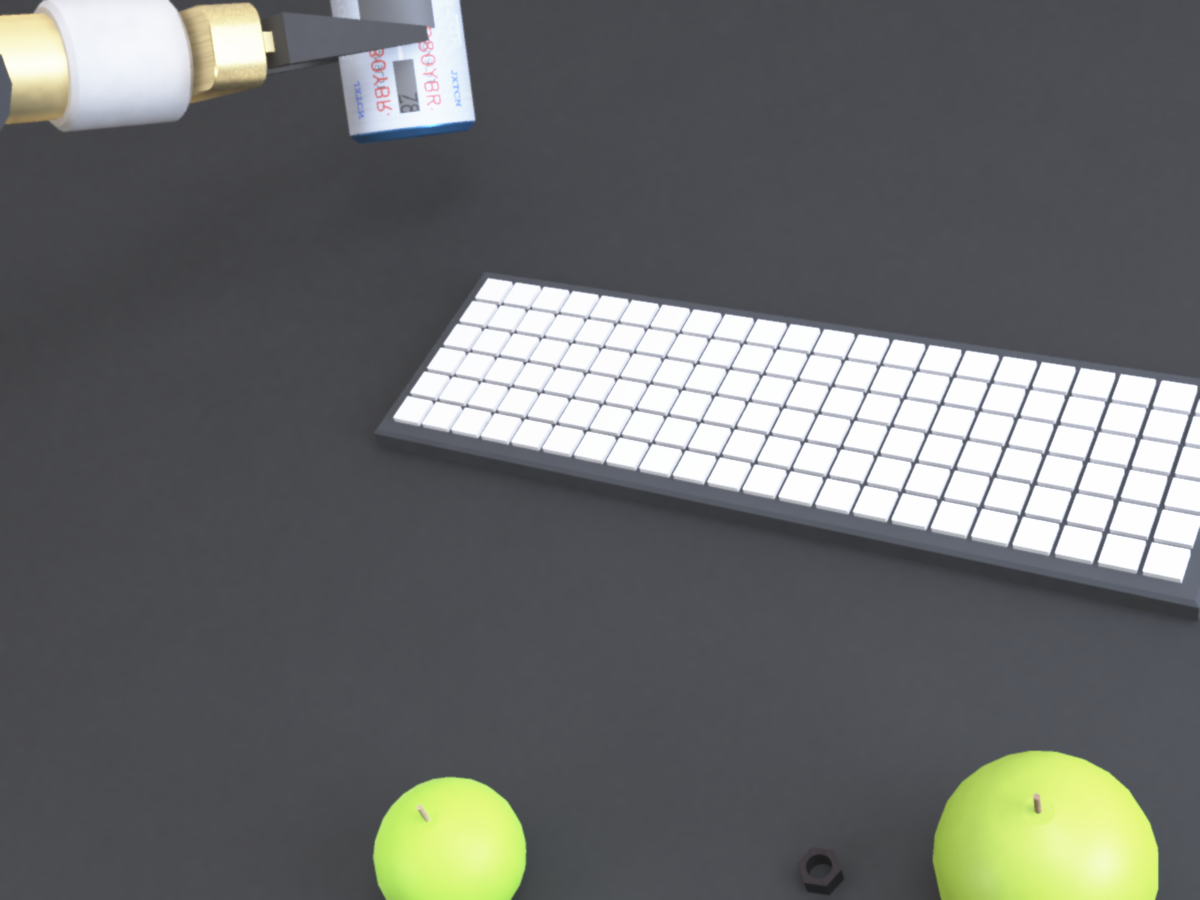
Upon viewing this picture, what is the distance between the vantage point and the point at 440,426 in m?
0.88

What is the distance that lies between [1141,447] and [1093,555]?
6.5 cm

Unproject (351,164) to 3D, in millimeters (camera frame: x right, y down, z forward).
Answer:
(-165, -190, 1099)

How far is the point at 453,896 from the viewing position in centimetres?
66.2

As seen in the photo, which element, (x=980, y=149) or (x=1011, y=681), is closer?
(x=1011, y=681)

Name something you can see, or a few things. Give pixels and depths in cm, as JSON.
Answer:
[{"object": "keyboard", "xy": [827, 434], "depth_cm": 81.0}]

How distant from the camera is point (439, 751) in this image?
30.08 inches

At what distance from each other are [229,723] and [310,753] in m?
0.05

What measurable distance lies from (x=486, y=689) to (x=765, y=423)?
0.628ft

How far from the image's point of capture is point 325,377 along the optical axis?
0.96 m

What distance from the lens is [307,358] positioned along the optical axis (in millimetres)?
976

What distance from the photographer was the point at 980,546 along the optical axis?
747 mm

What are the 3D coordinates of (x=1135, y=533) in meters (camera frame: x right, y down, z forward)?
(0.235, 0.037, 0.726)

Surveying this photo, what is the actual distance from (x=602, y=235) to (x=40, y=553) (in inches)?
14.55

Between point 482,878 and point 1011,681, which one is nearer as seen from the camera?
point 482,878

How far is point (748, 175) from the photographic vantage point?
3.235 ft

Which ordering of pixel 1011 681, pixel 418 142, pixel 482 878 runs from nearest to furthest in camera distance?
pixel 482 878, pixel 1011 681, pixel 418 142

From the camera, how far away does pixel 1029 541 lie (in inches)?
29.05
